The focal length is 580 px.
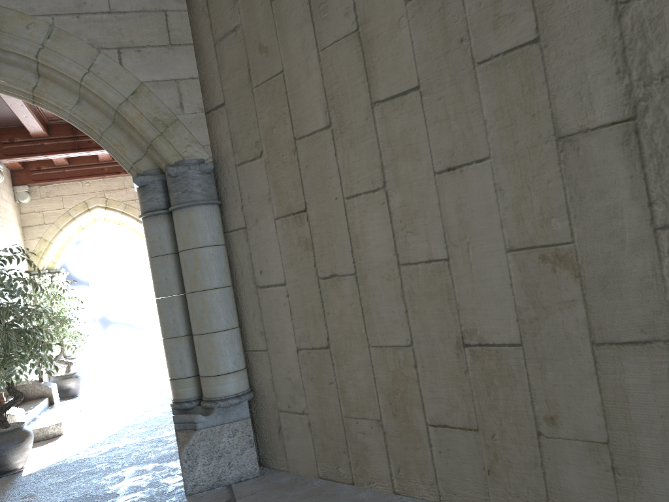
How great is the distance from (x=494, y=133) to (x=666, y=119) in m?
0.55

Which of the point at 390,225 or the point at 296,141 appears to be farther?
the point at 296,141

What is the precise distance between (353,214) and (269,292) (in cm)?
75

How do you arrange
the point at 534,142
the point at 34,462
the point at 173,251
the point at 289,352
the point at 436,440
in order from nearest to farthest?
the point at 534,142, the point at 436,440, the point at 289,352, the point at 173,251, the point at 34,462

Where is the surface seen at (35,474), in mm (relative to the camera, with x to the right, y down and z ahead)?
(-2063, 1354, 3994)

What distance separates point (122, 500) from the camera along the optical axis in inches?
124

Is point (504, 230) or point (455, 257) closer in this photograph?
point (504, 230)

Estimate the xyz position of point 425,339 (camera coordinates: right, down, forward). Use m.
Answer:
(0.38, 0.25, 2.40)

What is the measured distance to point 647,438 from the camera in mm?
1830

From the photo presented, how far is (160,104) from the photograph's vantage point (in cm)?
311

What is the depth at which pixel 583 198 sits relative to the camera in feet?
6.16

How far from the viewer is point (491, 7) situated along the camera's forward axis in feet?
6.61

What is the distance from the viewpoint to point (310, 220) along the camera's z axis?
2.79 meters

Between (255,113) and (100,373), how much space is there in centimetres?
797

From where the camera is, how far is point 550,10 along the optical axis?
1.87m

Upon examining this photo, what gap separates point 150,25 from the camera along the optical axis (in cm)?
311

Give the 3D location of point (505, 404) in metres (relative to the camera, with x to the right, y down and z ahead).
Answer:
(0.64, 0.47, 2.17)

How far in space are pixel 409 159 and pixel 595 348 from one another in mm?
998

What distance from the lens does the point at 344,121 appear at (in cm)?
256

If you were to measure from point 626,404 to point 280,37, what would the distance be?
2.17 m

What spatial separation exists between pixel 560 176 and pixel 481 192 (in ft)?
0.97

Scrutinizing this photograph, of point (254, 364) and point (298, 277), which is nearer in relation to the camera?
point (298, 277)

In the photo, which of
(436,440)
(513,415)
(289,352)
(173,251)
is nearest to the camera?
(513,415)
